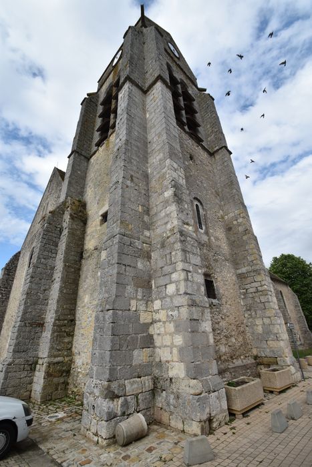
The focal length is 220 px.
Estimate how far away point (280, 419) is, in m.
3.53
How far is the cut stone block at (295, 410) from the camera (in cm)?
399.8
